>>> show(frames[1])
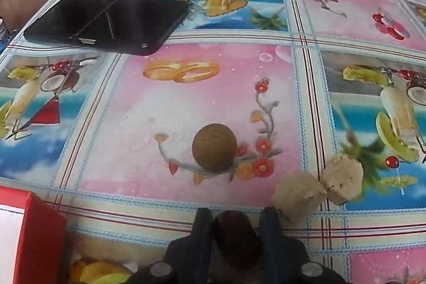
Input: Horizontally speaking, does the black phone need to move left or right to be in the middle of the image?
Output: right
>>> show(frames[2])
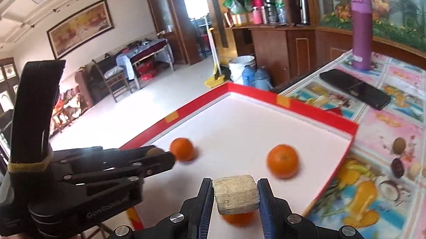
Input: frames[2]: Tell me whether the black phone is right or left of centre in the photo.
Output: right
